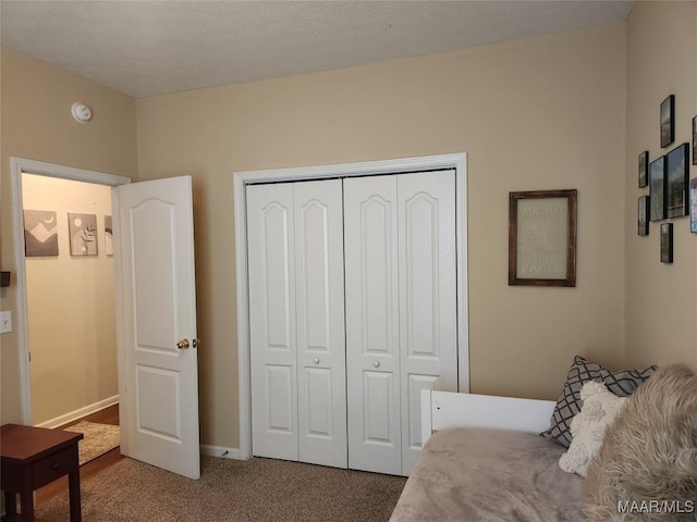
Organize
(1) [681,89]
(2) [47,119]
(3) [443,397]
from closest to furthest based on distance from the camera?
(1) [681,89]
(3) [443,397]
(2) [47,119]

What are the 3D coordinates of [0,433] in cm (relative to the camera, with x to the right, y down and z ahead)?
(-181, 90, 240)

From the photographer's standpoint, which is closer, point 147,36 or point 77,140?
point 147,36

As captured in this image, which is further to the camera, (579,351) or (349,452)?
(349,452)

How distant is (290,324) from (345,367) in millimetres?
477

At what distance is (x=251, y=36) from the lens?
2.47 metres

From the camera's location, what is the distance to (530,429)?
2.18 m

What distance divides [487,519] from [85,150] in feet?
9.99

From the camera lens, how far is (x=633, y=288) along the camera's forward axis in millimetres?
2285

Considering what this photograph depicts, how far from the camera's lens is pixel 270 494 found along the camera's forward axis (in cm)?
277

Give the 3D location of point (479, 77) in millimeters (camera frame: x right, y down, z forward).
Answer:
(756, -1057, 2662)

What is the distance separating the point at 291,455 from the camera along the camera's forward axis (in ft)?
10.5

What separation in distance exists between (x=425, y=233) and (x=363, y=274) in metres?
0.48

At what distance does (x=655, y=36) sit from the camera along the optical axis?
1.90 m

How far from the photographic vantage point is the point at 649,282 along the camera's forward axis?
199cm

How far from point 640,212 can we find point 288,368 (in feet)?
7.42

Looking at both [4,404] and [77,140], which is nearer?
[4,404]

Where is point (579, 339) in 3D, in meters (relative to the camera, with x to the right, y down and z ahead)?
(1.27, 0.43, 2.54)

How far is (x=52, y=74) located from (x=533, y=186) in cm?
290

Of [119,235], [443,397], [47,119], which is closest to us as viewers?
[443,397]

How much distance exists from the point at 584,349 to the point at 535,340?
252mm

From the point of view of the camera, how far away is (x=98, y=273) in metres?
4.47

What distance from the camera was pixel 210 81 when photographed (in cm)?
310
